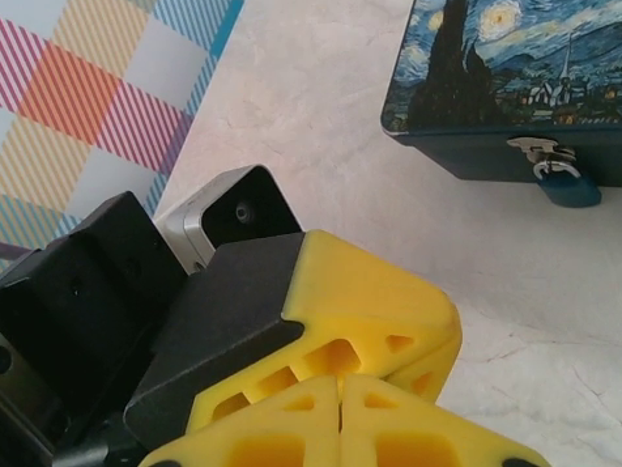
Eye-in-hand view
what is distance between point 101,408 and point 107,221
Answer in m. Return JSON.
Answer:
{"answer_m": 0.047}
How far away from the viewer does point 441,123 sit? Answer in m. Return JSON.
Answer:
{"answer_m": 0.253}
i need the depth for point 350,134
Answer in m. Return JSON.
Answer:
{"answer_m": 0.412}
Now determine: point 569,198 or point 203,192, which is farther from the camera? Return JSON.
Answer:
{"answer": "point 569,198"}
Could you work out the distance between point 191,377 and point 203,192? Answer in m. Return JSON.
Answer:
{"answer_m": 0.112}
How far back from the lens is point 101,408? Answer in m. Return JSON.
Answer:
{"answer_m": 0.119}
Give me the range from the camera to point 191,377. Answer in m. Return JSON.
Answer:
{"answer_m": 0.100}
